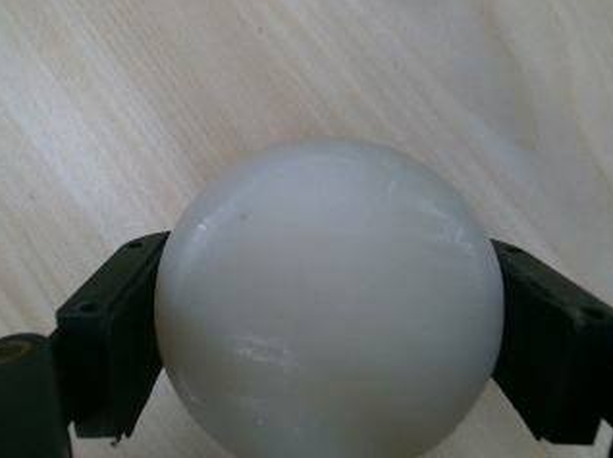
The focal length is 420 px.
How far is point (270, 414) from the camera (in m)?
0.074
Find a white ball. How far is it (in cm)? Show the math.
Pixel: (330, 283)
Opposite edges: (157, 299), (502, 299)
Size in the image = 502 - 157 = 345 px
Real size: about 6.2 cm
Distance from the camera = focal length * real size / size in the image = 420 * 6.2 / 345 = 7.5 cm
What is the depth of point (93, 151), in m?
0.138
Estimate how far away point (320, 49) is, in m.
0.133
